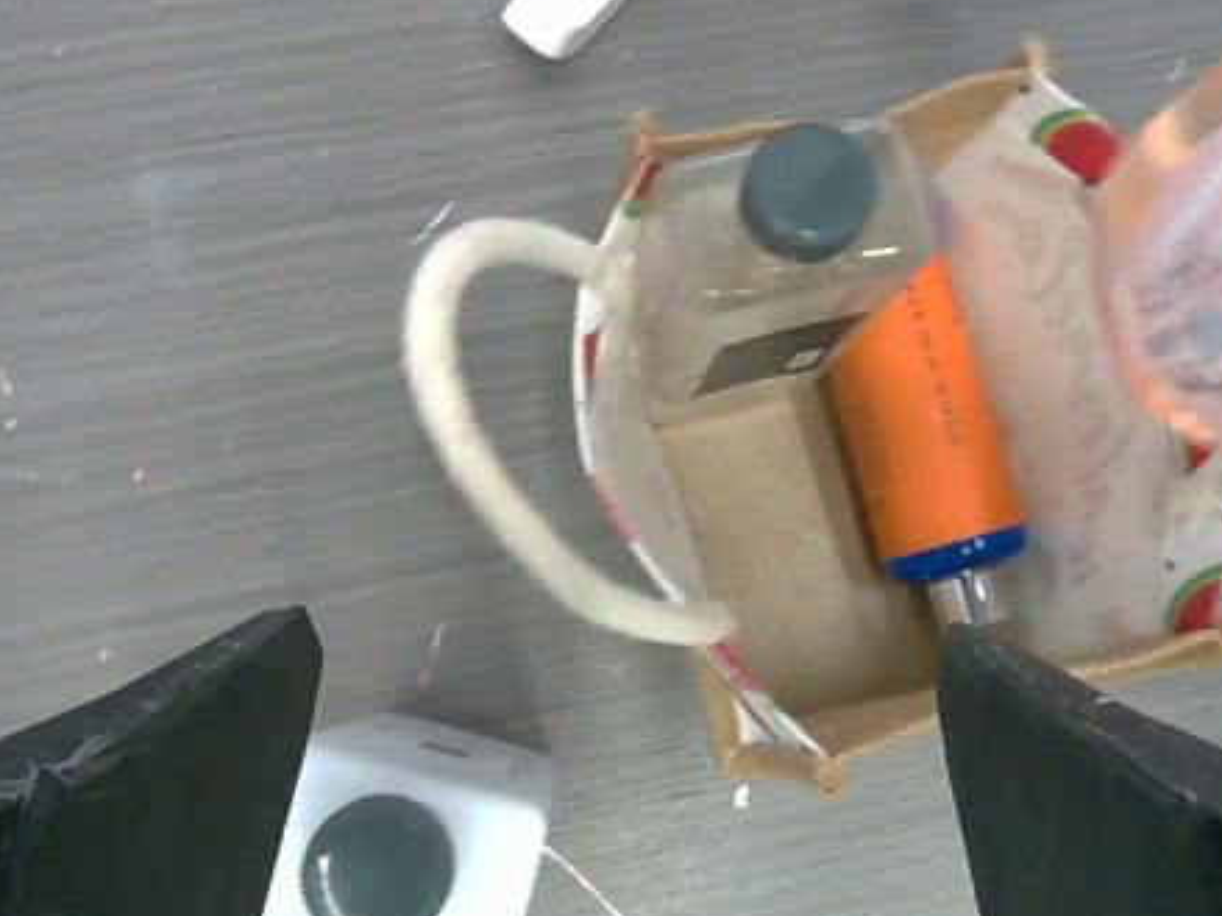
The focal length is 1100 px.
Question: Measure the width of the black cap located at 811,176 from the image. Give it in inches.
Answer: 1.4 inches

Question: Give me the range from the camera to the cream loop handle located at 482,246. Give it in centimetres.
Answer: 24.3 centimetres

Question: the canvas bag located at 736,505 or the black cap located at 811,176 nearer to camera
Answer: the black cap

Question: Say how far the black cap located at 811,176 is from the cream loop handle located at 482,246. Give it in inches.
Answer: 3.7 inches

